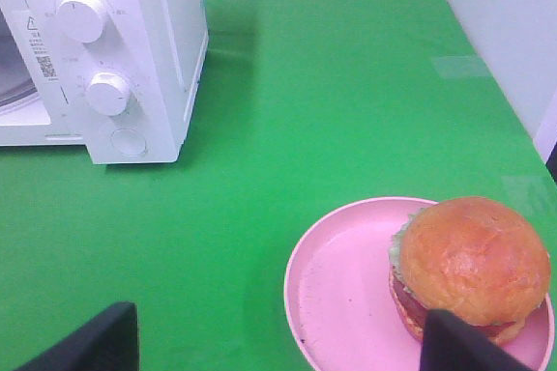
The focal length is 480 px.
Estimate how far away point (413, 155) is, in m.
0.529
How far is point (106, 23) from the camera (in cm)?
40.7
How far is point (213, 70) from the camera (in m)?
0.662
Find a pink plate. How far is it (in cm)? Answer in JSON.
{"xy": [347, 319], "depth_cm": 39.0}
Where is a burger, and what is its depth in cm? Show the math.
Location: (473, 263)
Endpoints: (392, 265), (550, 275)
Size in pixels = √((550 - 392)² + (275 - 265)²) = 158 px
Actual size ≈ 10.3 cm
Distance = focal length · actual size / size in pixels = 480 · 10.3 / 158 = 31.3 cm
